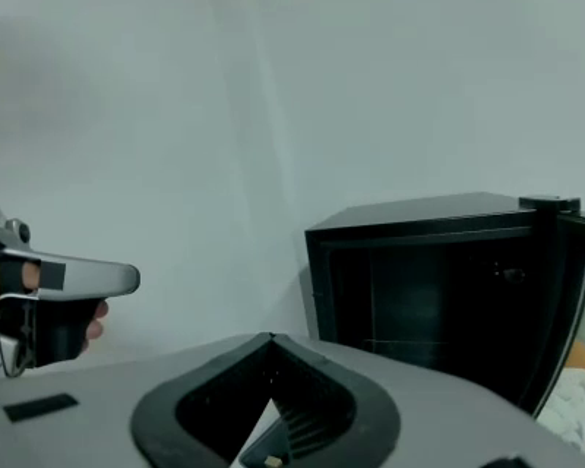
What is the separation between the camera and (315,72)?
585 millimetres

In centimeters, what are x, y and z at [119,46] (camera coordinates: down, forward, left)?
(-45.7, 33.9, 41.2)

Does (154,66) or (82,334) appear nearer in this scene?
(82,334)

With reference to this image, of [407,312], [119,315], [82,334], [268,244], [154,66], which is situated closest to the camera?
[82,334]

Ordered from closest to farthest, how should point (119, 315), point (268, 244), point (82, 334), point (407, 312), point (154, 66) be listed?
point (82, 334) → point (119, 315) → point (154, 66) → point (407, 312) → point (268, 244)

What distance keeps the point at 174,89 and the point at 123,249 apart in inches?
17.67

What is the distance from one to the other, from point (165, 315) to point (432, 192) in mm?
745

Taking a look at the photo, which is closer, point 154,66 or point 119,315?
point 119,315

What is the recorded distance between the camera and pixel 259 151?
0.671 meters

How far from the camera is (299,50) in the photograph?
0.584 metres

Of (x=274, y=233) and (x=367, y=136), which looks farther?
(x=274, y=233)

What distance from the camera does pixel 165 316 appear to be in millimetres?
461

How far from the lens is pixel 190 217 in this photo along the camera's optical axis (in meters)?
0.548

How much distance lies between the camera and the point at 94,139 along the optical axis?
0.326 m

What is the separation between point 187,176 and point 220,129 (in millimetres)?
218

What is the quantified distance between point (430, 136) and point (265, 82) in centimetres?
51.6

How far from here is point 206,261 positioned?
586 mm

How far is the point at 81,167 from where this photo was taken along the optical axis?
30.8cm

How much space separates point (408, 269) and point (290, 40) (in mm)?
803

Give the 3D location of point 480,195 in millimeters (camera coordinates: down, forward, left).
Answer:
(-84, 415, -426)

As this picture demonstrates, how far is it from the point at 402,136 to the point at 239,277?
639mm

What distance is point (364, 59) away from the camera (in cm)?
51.6

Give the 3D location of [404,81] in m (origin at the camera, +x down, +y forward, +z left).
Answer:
(-0.408, 0.491, -0.307)
